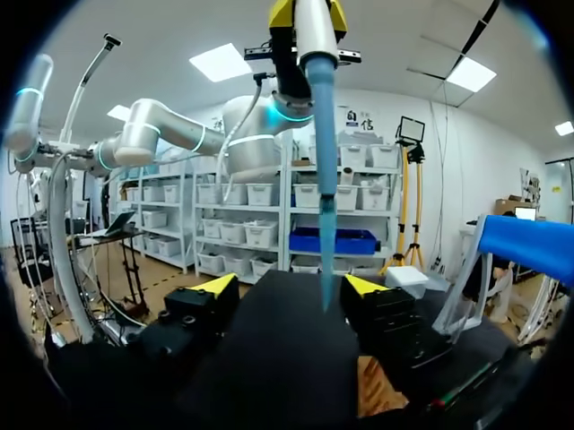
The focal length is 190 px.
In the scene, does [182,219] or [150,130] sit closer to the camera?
[150,130]

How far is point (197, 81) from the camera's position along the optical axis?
194.3 centimetres

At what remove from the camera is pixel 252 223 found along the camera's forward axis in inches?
77.36

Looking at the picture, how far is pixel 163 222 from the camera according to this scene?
2.69 m

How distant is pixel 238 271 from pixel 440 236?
2.63 m

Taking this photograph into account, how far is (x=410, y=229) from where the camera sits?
2.03m

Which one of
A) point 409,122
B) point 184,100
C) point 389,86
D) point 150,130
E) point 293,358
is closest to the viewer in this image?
point 293,358

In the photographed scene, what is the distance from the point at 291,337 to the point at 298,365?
8.2cm

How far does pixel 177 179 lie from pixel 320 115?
10.782 feet

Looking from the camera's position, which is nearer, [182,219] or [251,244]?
[251,244]

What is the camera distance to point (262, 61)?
1678 millimetres

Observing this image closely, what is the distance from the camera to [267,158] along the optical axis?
1.162 ft

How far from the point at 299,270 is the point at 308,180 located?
3.455 ft

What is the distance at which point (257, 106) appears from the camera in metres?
0.33

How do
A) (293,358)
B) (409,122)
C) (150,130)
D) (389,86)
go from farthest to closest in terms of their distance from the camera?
(389,86)
(409,122)
(150,130)
(293,358)

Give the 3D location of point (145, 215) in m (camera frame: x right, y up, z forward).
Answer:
(-2.384, -0.100, 2.442)

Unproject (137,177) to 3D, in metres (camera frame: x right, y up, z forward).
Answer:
(-2.795, 0.576, 2.584)

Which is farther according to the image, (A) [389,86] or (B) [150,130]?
(A) [389,86]

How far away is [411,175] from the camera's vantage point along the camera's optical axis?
6.601 ft

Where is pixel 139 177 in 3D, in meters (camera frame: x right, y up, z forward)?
(-2.632, 0.549, 2.482)

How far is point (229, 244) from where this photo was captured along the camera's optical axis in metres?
2.02

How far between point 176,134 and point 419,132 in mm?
1859

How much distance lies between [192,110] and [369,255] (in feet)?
11.72
